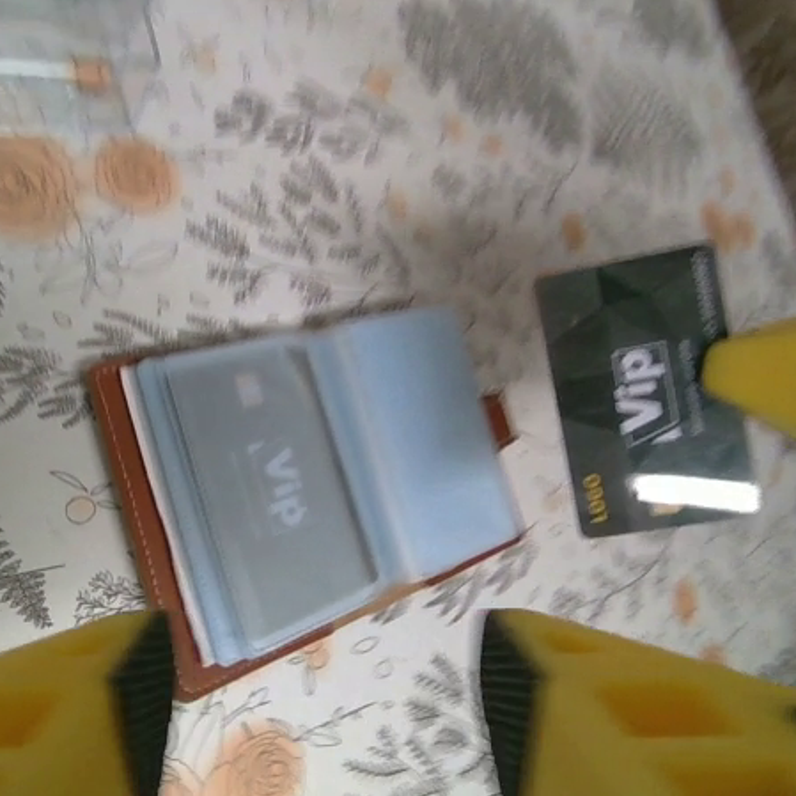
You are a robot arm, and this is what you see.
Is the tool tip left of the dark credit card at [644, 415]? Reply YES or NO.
YES.
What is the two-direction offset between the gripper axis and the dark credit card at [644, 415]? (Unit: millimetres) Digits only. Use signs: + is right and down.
[100, 28]
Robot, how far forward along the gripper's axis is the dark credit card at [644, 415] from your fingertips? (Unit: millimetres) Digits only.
118
